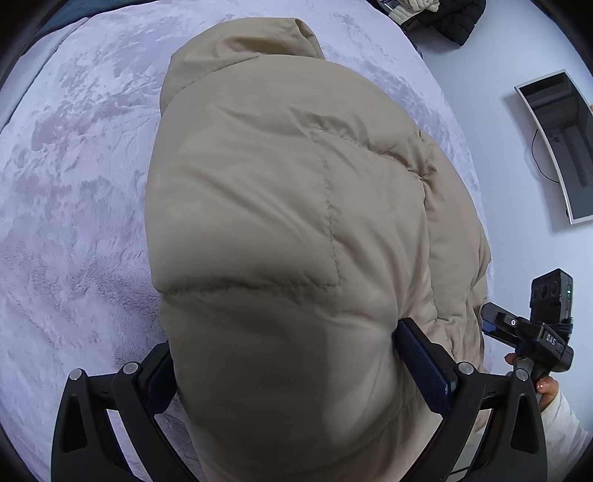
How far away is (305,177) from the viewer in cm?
6.1

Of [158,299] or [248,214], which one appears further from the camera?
[158,299]

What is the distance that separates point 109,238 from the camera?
0.121m

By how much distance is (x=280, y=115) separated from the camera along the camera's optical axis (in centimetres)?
6.1

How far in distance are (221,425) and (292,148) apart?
0.298 ft

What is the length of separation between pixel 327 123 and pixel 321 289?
0.170 feet

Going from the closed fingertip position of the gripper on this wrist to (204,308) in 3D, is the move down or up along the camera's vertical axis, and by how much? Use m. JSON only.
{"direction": "up", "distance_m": 0.020}

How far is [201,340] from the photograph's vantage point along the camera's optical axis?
0.191 ft

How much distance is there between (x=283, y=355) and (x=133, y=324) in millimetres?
124

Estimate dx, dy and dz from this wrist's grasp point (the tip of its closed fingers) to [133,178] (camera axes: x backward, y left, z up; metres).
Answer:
(-0.006, 0.128, 0.093)

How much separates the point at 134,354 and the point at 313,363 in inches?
5.27

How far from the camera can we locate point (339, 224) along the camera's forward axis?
0.202 feet

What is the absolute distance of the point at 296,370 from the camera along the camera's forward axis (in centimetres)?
6.0

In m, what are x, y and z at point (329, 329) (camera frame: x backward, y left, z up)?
(-0.061, -0.008, -0.021)

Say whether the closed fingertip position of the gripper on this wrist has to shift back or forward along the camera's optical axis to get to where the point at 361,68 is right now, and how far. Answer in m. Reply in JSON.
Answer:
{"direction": "forward", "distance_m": 0.162}

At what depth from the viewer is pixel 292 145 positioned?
62mm

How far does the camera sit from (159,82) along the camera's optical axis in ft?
0.486

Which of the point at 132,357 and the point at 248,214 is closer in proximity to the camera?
the point at 248,214

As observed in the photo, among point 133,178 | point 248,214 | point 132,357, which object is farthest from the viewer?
point 133,178

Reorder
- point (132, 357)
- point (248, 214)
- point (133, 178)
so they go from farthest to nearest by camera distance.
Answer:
point (133, 178) → point (132, 357) → point (248, 214)

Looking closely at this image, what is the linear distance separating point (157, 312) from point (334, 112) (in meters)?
0.150

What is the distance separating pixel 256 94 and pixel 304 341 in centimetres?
7.8

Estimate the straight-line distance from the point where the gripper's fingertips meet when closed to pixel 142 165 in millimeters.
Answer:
162

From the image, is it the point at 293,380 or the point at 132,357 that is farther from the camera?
the point at 132,357

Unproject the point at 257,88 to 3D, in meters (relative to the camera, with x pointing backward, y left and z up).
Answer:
(-0.063, 0.014, 0.056)

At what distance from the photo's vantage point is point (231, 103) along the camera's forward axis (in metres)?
0.061

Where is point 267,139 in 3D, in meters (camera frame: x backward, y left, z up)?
(-0.061, 0.009, 0.033)
